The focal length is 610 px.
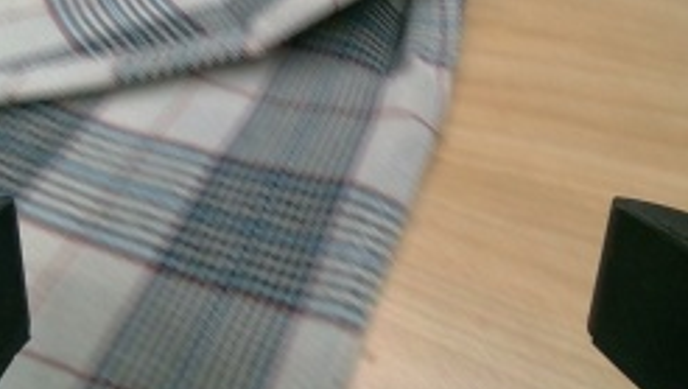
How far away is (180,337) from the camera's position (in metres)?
0.124

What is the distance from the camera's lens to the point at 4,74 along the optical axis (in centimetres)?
16.0

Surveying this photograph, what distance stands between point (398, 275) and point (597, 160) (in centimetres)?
7.7

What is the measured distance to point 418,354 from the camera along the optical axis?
135mm

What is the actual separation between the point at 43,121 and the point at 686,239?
0.145 meters

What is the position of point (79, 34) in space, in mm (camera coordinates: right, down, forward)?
(-82, -49, 177)

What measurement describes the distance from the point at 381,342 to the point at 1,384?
0.257 ft

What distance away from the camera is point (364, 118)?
0.171m

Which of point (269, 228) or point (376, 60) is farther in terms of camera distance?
point (376, 60)

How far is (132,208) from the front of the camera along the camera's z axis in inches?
5.60

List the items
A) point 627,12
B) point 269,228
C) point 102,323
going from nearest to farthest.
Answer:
point 102,323, point 269,228, point 627,12

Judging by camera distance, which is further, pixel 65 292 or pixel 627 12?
pixel 627 12

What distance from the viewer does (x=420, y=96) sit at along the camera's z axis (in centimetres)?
18.1

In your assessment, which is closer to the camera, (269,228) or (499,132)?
(269,228)

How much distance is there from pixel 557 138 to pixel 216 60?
10.4 cm

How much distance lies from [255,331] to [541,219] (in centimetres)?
8.3

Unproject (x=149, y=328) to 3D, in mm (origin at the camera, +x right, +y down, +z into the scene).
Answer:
(-41, 28, 124)

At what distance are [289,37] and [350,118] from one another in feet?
0.132

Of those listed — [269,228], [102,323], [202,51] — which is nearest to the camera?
[102,323]

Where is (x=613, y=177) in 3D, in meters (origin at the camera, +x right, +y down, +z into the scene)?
(0.075, -0.005, 0.184)

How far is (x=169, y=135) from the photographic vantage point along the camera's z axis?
0.521ft

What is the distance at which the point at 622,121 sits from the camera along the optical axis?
20.1 centimetres

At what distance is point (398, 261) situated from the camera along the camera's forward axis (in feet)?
0.493
